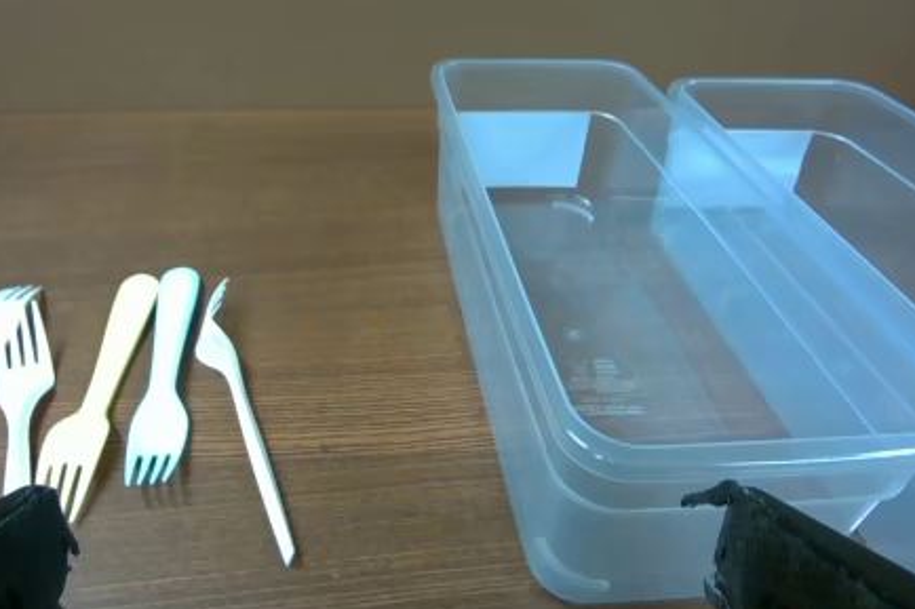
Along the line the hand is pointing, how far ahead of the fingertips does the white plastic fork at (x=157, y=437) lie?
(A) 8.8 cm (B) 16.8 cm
(B)

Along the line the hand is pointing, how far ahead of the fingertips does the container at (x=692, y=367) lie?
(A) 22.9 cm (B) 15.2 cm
(A)

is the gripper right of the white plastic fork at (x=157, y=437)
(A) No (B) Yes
(B)

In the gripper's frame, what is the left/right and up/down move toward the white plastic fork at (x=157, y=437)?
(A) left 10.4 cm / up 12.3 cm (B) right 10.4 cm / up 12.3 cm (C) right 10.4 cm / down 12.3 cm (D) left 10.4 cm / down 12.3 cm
(D)

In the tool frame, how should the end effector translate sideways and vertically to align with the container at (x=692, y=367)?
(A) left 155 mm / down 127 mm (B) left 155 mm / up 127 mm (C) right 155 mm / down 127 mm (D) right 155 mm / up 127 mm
(C)

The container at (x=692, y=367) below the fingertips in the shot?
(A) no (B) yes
(A)

